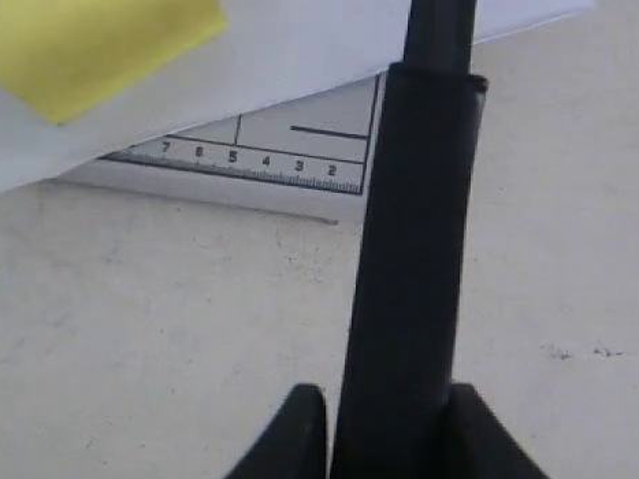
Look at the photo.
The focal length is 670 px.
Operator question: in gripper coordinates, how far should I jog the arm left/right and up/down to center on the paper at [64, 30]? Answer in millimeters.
Shift 79 millimeters left and 65 millimeters up.
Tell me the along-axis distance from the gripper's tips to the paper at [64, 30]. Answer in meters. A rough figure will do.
Something like 0.08 meters.
